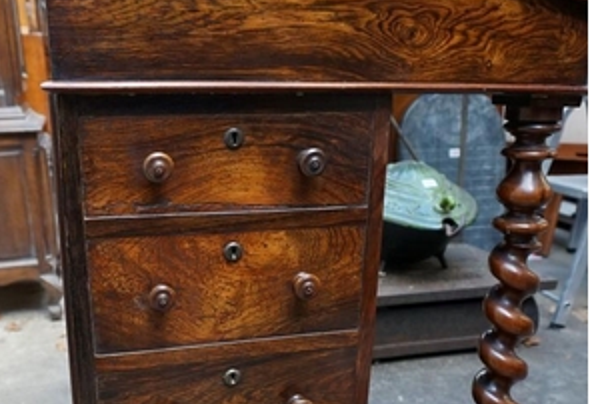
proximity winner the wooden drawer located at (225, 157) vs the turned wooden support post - the wooden drawer
